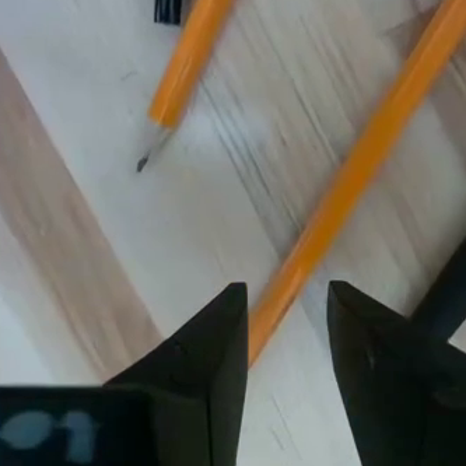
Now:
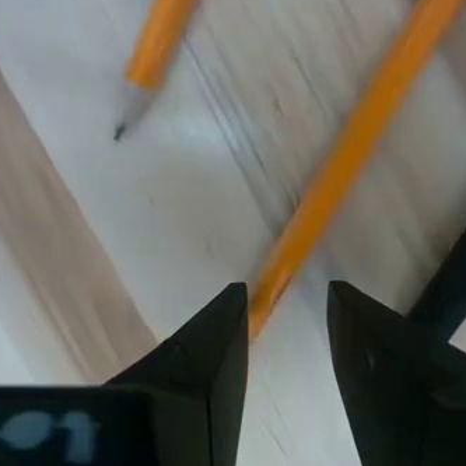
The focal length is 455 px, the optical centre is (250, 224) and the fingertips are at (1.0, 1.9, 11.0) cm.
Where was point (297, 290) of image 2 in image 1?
[301, 306]
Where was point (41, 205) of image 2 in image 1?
[66, 226]
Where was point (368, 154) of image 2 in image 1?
[365, 187]
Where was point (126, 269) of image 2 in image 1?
[144, 284]
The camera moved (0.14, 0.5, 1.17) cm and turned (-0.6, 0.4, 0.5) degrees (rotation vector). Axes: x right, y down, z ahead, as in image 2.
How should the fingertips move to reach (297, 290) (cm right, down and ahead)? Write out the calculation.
Same point in image 1: (301, 306)
Lens distortion: small
Corrected for the turn = (301, 306) rotated by (0.6, -0.4, -0.5) degrees = (298, 301)
Disparity in y = 301 − 290 = 11 px
Pixels from centre = 301 − 224 = 77 px
Depth = (focal length × move down − pixels from centre × move ahead) ÷ disparity = (455 × 0.5 − 77 × 1.17) ÷ 11 = (227.5 − 90.09) ÷ 11 = 137.41 ÷ 11 = 12.5 cm
Right of the camera = (x − centre x) × depth ÷ focal length = (297 − 250) × 12.5 ÷ 455 = 1.3 cm
Down from the camera = (y − centre y) × depth ÷ focal length = (290 − 224) × 12.5 ÷ 455 = 1.8 cm
Offset = (right, down, depth) − fingertips = (1.3, 1.8, 12.5) − (1.0, 1.9, 11.0) = (0.3, -0.1, 1.5) cm
If I closed now, would that point be between the fingertips? maybe
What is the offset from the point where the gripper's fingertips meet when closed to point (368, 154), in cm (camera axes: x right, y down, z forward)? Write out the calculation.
Same point in image 1: (365, 187)
Lens distortion: small
Corrected for the turn = (365, 187) rotated by (0.6, -0.4, -0.5) degrees = (361, 181)
Disparity in y = 181 − 154 = 27 px
Pixels from centre = 181 − 224 = -43 px
Depth = (focal length × move down − pixels from centre × move ahead) ÷ disparity = (455 × 0.5 − (-43) × 1.17) ÷ 27 = (227.5 − (-50.31)) ÷ 27 = 277.81 ÷ 27 = 10.3 cm
Right of the camera = (x − centre x) × depth ÷ focal length = (368 − 250) × 10.3 ÷ 455 = 2.7 cm
Down from the camera = (y − centre y) × depth ÷ focal length = (154 − 224) × 10.3 ÷ 455 = -1.6 cm
Offset = (right, down, depth) − fingertips = (2.7, -1.6, 10.3) − (1.0, 1.9, 11.0) = (1.7, -3.5, -0.7) cm
If I closed now, would that point be between the fingertips? no
